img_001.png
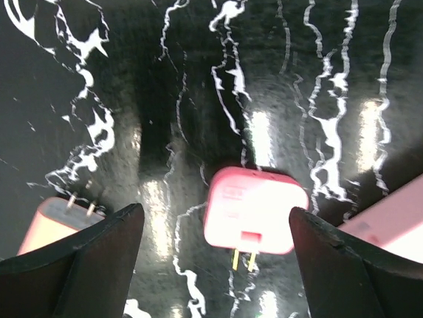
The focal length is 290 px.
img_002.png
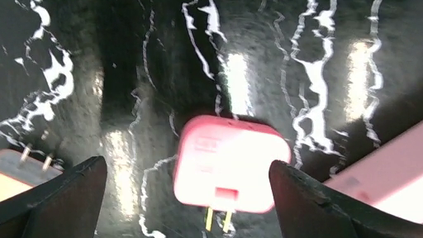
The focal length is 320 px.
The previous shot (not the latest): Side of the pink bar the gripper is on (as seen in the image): left
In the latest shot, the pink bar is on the right.
